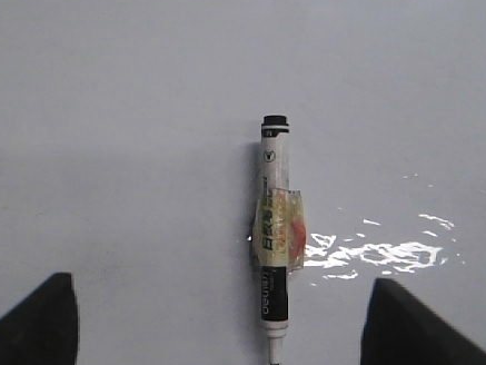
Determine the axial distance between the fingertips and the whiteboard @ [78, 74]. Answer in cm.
22.6 cm

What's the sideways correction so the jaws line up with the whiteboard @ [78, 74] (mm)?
Left by 82 mm

